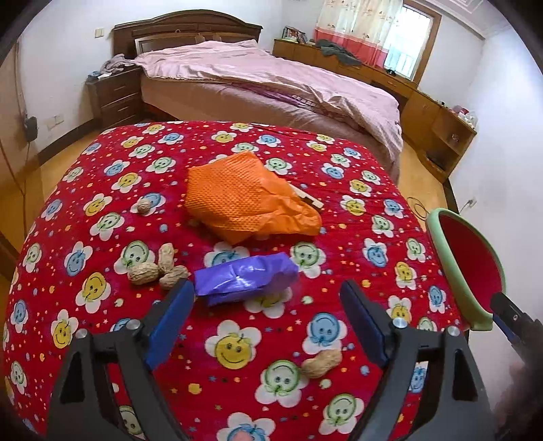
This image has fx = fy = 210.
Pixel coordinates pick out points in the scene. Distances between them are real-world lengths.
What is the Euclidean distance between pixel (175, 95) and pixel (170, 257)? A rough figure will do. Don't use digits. One hundred thirty-eight centimetres.
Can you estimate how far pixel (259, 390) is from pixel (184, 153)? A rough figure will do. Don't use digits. Twenty-nine centimetres.
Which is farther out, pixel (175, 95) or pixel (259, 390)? Pixel (175, 95).
